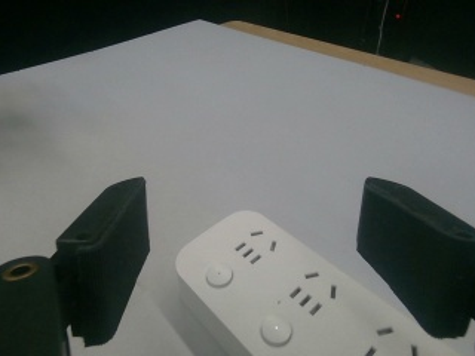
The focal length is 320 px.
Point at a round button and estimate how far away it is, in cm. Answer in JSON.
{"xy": [276, 330], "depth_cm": 15.3}
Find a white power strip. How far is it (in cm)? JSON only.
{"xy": [273, 300], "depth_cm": 16.6}
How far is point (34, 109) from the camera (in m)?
0.426
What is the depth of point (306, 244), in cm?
23.2
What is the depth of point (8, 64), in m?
0.713
